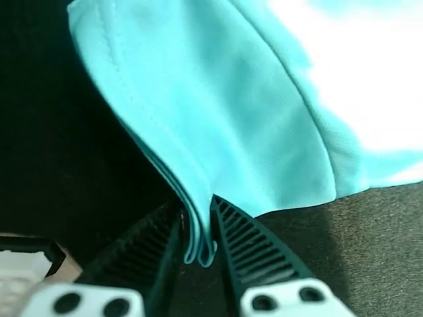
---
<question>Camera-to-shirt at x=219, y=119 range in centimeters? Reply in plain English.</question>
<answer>Depth: 14.2 centimeters.</answer>
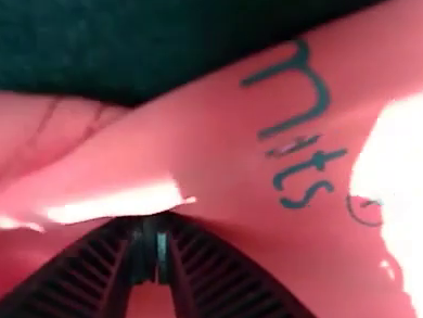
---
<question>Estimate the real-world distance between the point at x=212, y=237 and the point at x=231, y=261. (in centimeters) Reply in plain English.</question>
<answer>Somewhere around 1.0 centimeters.</answer>
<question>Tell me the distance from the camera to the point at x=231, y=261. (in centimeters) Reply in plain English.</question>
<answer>Close to 10.6 centimeters.</answer>
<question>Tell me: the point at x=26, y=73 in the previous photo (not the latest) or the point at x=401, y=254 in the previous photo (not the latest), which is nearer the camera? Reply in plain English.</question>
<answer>The point at x=26, y=73 in the previous photo (not the latest) is nearer.</answer>
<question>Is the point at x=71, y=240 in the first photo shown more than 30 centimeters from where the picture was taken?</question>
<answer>Nope.</answer>
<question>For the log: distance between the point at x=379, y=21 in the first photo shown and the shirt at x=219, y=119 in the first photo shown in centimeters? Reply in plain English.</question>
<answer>About 8.9 centimeters, straight-line.</answer>
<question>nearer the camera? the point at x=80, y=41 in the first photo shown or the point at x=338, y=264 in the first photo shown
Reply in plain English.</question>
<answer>The point at x=80, y=41 in the first photo shown is in front.</answer>
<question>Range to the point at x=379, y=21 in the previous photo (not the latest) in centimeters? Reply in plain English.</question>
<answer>Somewhere near 14.2 centimeters.</answer>
